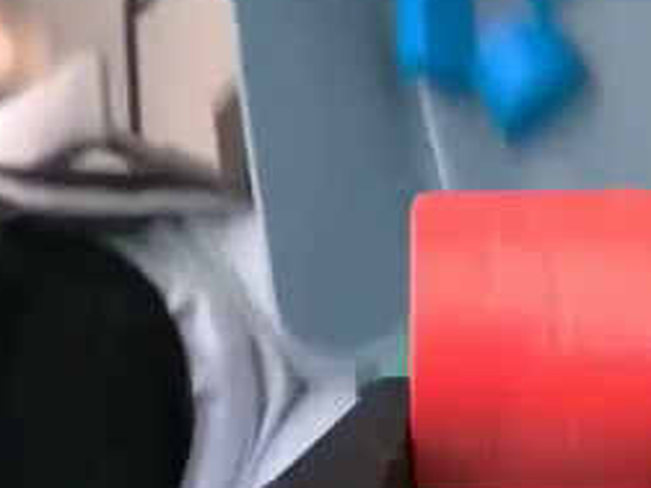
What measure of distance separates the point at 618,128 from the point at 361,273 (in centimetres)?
10.1

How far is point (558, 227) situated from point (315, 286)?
0.193 m

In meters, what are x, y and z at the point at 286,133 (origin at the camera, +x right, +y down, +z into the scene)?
(-0.013, -0.040, 0.311)

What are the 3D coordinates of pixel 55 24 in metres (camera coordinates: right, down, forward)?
(-0.793, -0.656, 2.665)

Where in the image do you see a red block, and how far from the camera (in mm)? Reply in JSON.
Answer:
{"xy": [548, 343], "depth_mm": 86}

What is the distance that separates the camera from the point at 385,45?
1.135ft

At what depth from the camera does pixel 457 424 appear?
8.9cm

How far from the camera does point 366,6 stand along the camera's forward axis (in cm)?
34.7

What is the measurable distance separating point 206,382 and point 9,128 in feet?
1.281

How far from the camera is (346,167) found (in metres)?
0.321

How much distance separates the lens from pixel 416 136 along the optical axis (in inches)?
13.27

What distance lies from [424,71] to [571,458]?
0.792 ft

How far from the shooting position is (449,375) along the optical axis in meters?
0.088

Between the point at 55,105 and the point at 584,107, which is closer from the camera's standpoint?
the point at 584,107

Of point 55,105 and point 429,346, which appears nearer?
point 429,346

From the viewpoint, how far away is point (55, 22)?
2.667 meters

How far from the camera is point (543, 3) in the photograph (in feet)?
0.981

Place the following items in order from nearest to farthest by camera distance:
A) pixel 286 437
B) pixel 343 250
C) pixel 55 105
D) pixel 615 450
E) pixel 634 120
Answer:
pixel 615 450 → pixel 634 120 → pixel 343 250 → pixel 286 437 → pixel 55 105
